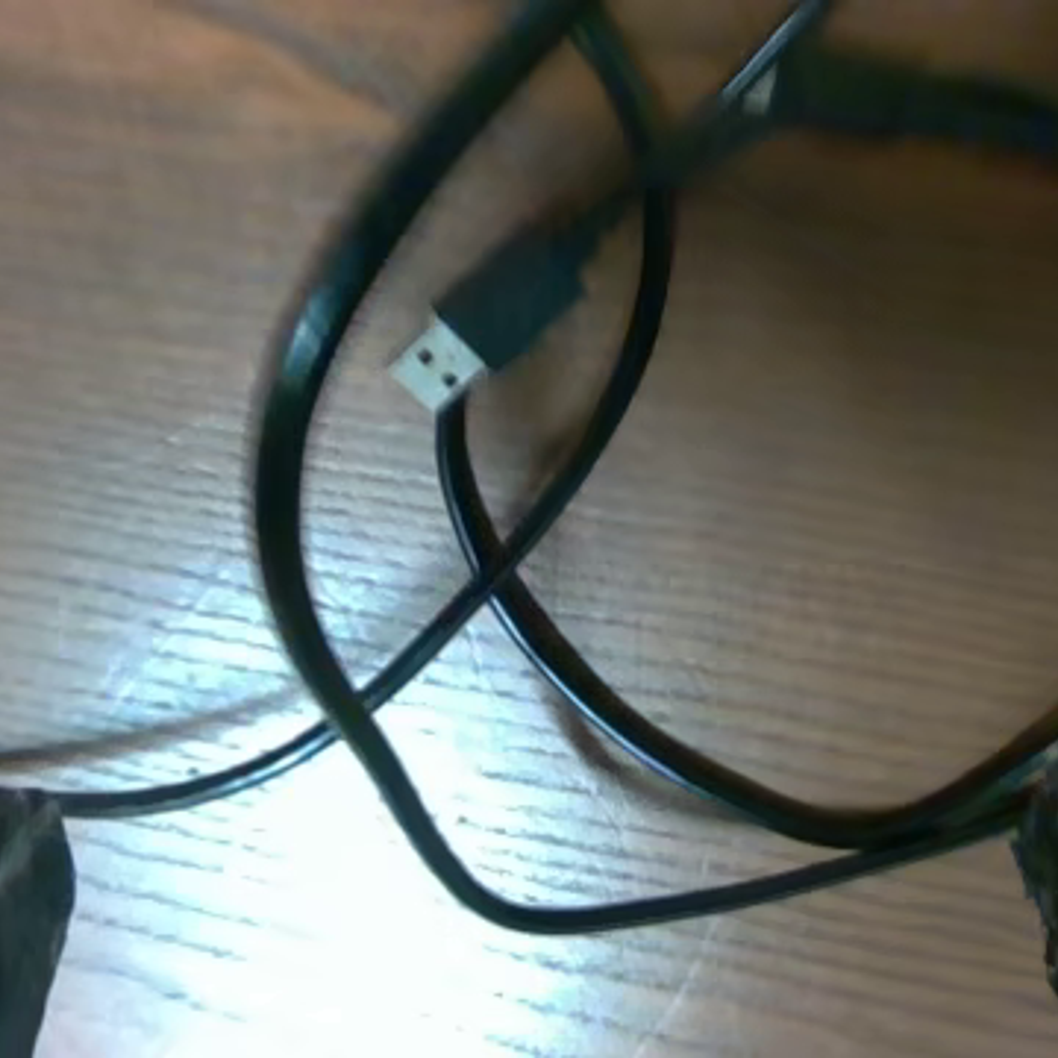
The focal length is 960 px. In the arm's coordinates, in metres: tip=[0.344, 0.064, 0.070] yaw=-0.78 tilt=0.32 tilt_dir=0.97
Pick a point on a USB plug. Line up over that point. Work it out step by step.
USB plug: at (474, 330)
Going straight down, the gripper lands at: (546, 662)
Offset right in the picture ≈ -0.012 m
Offset up in the picture ≈ 0.059 m
Picture right, in the arm's axes = (cos(yaw), sin(yaw)) = (cos(-0.78), sin(-0.78)) = (0.711, -0.703)
Picture up, in the arm's axes = (-sin(yaw), cos(yaw)) = (0.703, 0.711)
Move = offset right × picture right + offset up × picture up = -0.012 × (0.711, -0.703) + 0.059 × (0.703, 0.711) = (0.033, 0.050) m
Target = tip + move = (0.344, 0.064) + (0.033, 0.050) = (0.377, 0.114) m
Length of the move = √(0.033² + 0.050²) = 0.060 m
Lined up already (within 0.02 m)? 0.060 ≥ 0.02, so no
